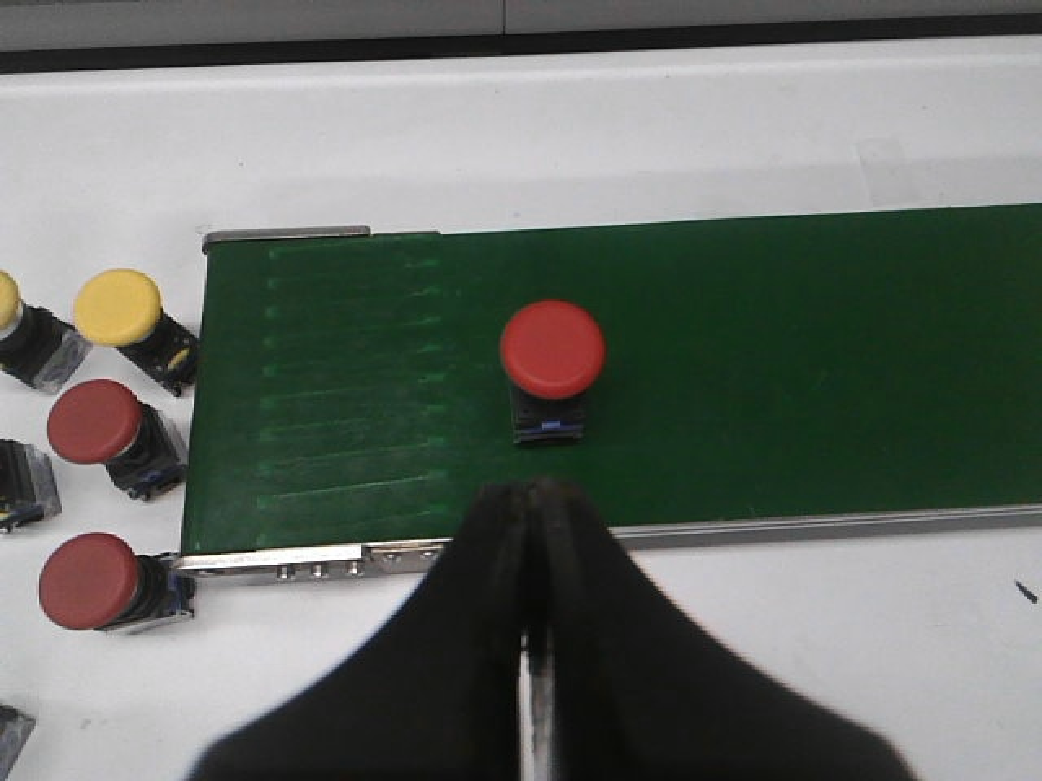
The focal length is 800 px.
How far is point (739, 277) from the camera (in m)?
0.38
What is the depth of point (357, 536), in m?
0.33
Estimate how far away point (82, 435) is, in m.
0.34
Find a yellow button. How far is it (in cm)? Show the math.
Pixel: (118, 309)
Endpoints: (75, 307), (160, 307)
Size in the image = 160 - 75 = 85 px
True size ≈ 3.7 cm
Distance = focal length * true size / size in the image = 800 * 3.7 / 85 = 34.8 cm
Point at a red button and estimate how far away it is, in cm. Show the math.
Pixel: (551, 345)
Endpoints: (500, 349), (604, 349)
Size in the image = 604 - 500 = 104 px
True size ≈ 3.9 cm
Distance = focal length * true size / size in the image = 800 * 3.9 / 104 = 30.0 cm
